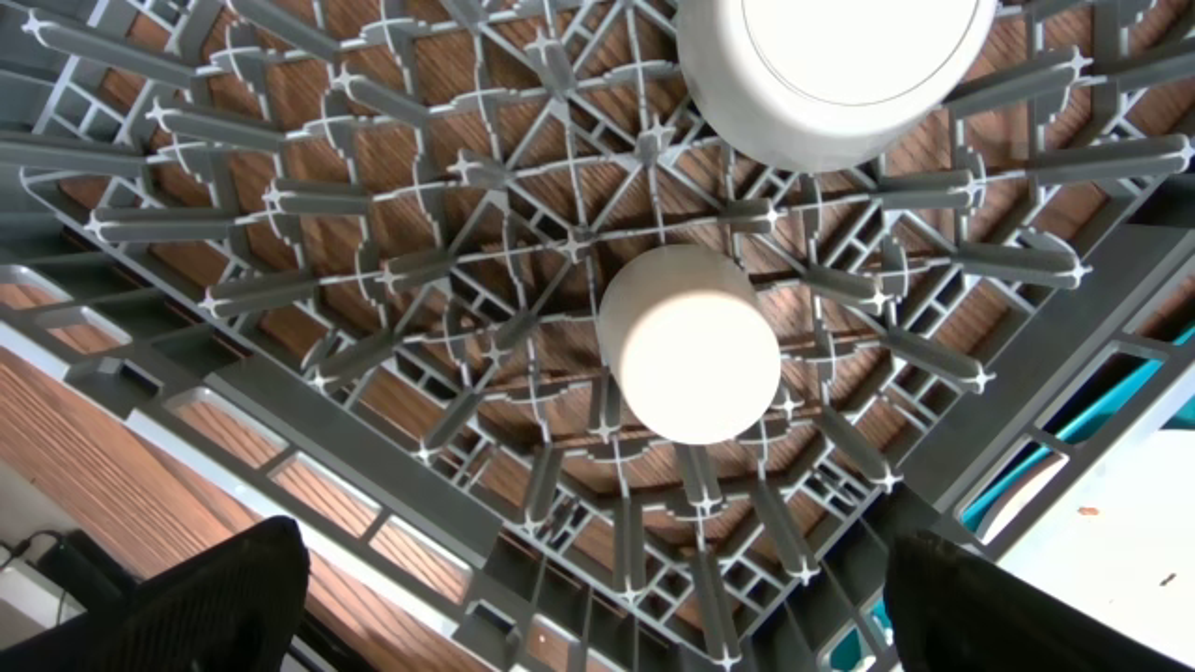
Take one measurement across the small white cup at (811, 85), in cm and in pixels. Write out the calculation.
Real size: about 9.6 cm
Endpoints: (689, 85), (953, 85)
Size in the image = 953 - 689 = 264 px
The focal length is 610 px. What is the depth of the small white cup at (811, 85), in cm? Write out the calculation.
Distance = focal length * real size / size in the image = 610 * 9.6 / 264 = 22.2 cm
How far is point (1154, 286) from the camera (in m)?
0.259
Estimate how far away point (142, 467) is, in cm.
36.2
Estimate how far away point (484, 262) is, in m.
0.314
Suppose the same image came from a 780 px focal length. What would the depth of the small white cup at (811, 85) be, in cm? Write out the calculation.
Distance = focal length * real size / size in the image = 780 * 9.6 / 264 = 28.4 cm
